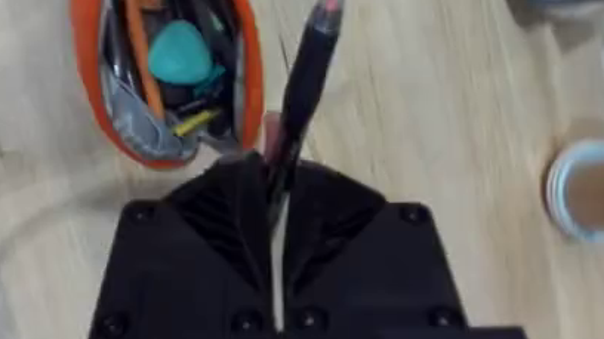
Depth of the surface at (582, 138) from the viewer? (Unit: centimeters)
approximately 48.3 centimeters
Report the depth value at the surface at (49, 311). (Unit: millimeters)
approximately 371 millimeters
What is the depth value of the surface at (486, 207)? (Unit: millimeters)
approximately 460 millimeters
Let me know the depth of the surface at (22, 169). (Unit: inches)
approximately 14.2 inches
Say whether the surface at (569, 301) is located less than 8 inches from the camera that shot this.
nope
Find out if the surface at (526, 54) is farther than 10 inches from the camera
yep
